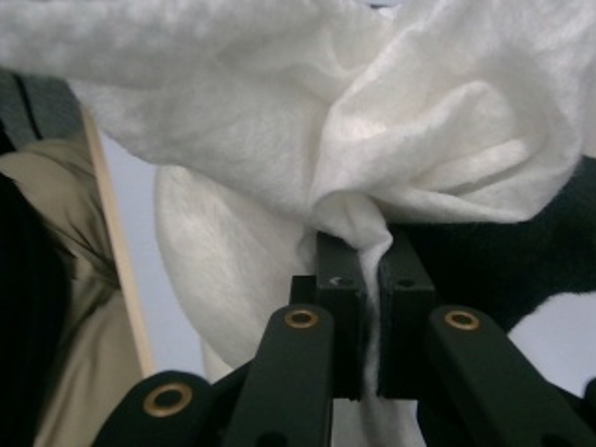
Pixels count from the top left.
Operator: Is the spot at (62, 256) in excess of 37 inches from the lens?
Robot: No.
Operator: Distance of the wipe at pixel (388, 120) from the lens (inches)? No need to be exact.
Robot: 4 inches.
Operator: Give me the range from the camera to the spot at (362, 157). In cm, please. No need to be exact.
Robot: 9 centimetres.
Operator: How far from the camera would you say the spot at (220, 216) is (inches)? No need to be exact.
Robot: 4 inches.
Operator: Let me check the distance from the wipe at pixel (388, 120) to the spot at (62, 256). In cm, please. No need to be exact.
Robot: 42 centimetres.
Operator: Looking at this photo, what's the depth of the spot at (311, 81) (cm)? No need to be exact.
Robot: 9 centimetres.
